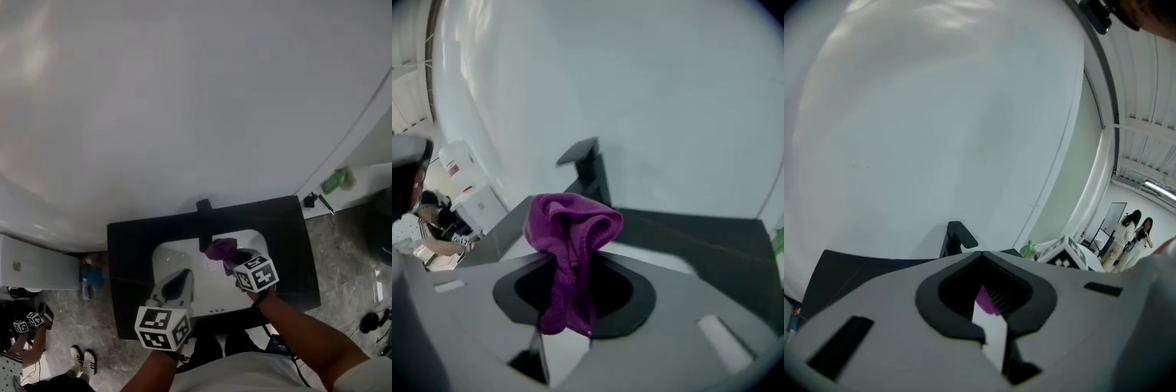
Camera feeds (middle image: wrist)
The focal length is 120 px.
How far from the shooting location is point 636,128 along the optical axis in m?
0.182

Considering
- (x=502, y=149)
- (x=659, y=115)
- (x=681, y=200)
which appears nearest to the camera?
(x=659, y=115)

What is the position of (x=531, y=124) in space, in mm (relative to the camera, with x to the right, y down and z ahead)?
(-157, -202, 273)

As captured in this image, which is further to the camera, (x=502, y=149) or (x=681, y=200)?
(x=502, y=149)

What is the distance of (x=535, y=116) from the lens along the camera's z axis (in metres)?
0.250

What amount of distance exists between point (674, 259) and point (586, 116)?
33.9 centimetres

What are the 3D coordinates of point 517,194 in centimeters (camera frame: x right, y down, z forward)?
(-42.8, -0.6, 63.0)

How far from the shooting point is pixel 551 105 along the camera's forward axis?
21.6 cm

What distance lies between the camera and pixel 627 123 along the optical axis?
0.183 metres

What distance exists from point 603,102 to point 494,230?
542mm

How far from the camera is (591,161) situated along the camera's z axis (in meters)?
0.186

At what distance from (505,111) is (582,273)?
0.478 m

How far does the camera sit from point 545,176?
15.32 inches

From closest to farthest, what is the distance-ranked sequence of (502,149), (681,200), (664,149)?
(664,149) < (681,200) < (502,149)

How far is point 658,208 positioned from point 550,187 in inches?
13.99

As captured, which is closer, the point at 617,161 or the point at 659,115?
the point at 659,115

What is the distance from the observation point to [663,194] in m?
0.234

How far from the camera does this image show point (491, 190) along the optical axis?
87.7 centimetres

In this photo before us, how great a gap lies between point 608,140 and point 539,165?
0.256 m

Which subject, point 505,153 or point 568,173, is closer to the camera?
point 568,173

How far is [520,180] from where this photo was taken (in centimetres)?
50.5

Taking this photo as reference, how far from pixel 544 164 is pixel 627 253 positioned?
34.1 centimetres

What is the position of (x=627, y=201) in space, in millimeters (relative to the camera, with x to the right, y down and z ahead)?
(102, 15, 293)
